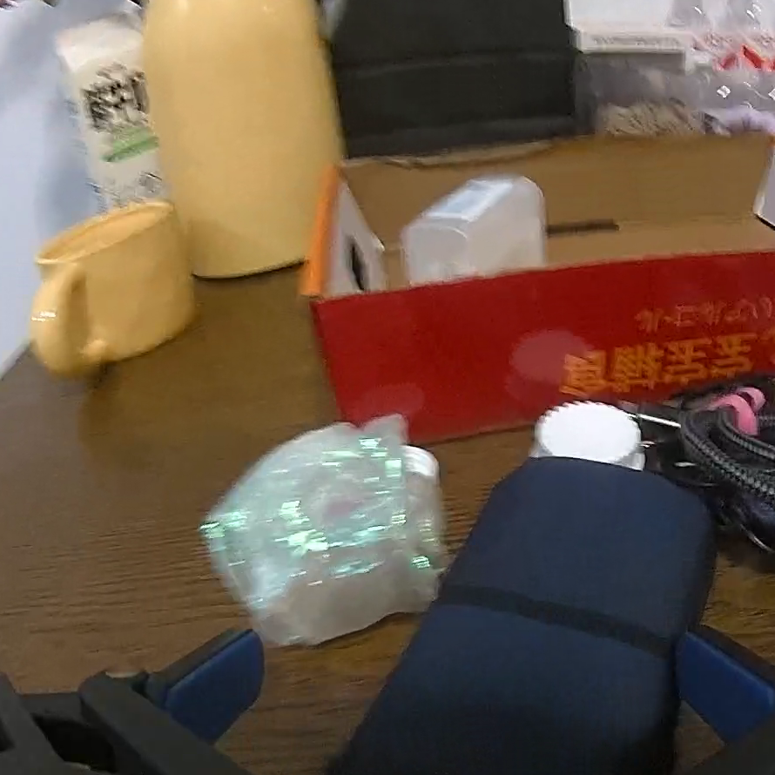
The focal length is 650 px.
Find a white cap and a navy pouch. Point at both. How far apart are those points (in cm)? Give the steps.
White cap: at (589, 435), depth ~ 23.1 cm
Navy pouch: at (546, 614), depth ~ 15.9 cm
Gap across the image ~ 5.4 cm
Depth gap = 23.1 - 15.9 = 7.2 cm
Distance = sqrt(gap across the image**2 + depth gap**2) = sqrt(5.4**2 + 7.2**2) = 9.0 cm
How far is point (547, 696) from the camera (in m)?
0.14
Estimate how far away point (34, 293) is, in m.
0.67
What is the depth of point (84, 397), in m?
0.33
